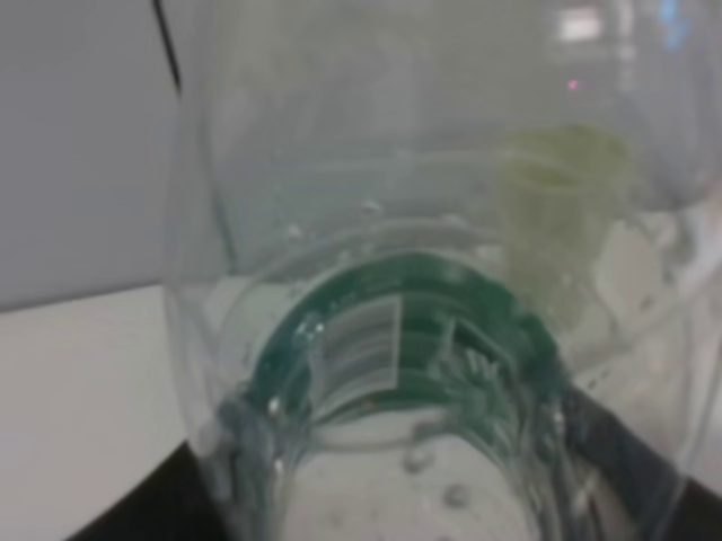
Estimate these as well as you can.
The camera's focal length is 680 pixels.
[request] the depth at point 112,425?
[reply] Close to 34.1 cm.
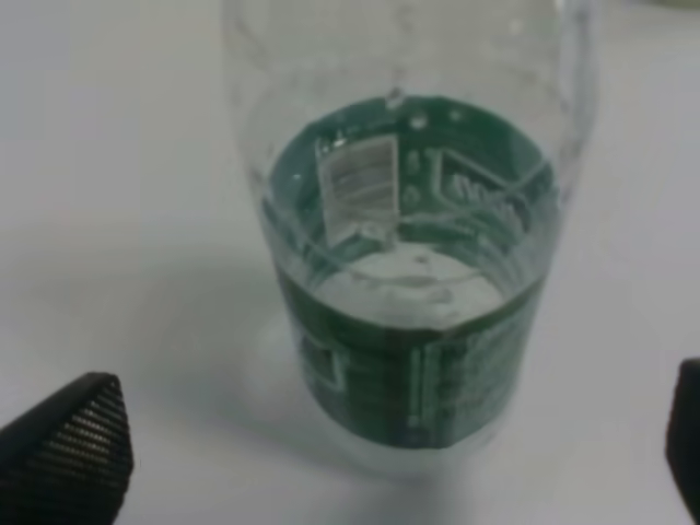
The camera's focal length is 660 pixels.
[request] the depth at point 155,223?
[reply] Close to 19.5 cm.
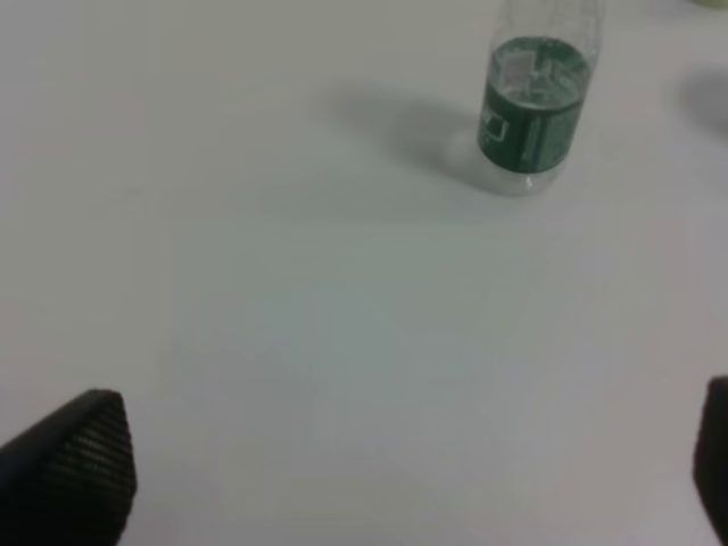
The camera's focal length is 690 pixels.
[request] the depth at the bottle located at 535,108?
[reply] Close to 36.4 cm.
